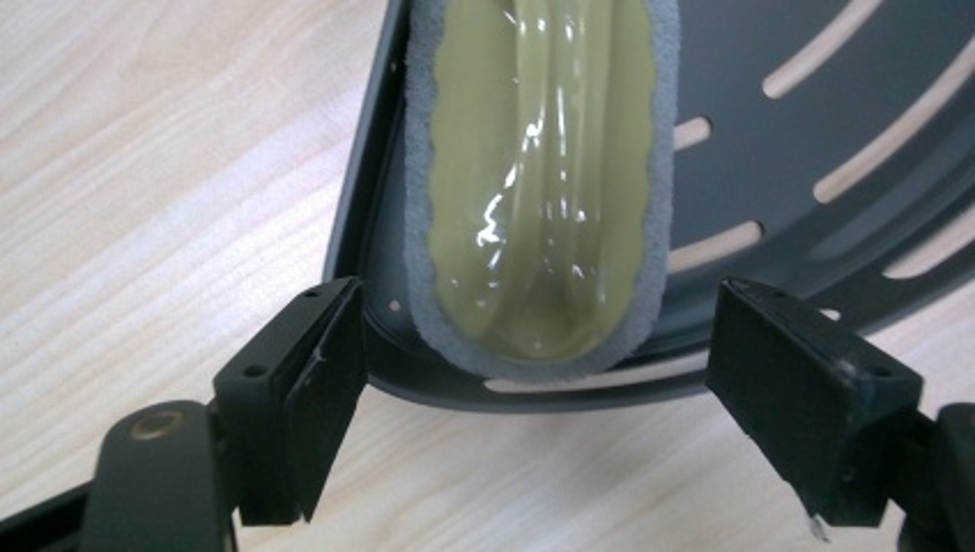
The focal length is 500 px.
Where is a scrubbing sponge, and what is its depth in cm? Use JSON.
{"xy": [543, 74], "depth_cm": 12.8}
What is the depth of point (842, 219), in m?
0.174
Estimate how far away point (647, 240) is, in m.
0.147
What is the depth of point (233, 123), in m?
0.167
